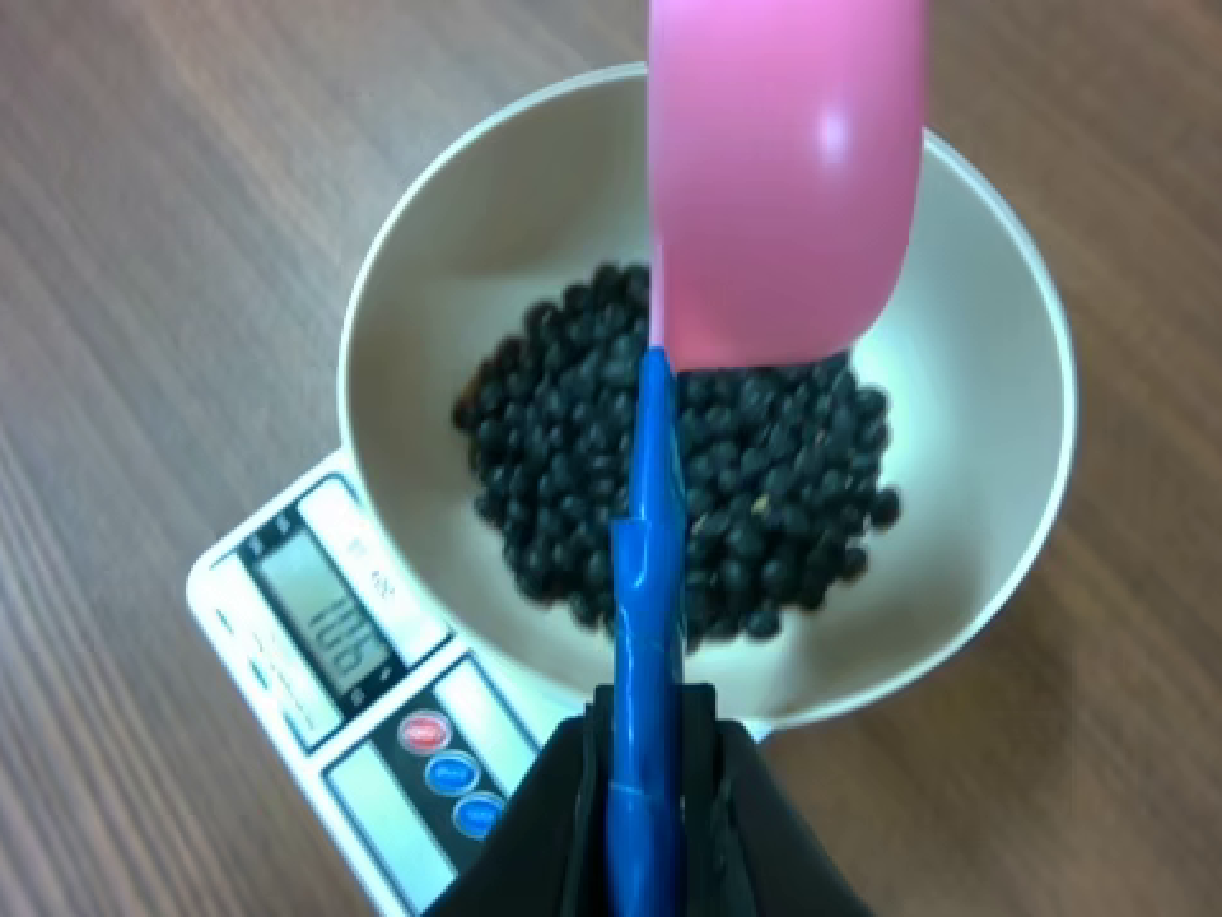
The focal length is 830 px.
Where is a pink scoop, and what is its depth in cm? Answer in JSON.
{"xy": [785, 77], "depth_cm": 10.5}
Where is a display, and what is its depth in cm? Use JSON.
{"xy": [327, 620], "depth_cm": 25.1}
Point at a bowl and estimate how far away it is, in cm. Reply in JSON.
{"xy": [520, 212], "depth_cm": 23.2}
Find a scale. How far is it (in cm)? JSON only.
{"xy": [406, 734], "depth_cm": 24.0}
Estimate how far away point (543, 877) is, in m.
0.061
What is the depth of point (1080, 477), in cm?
28.7
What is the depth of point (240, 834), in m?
0.248
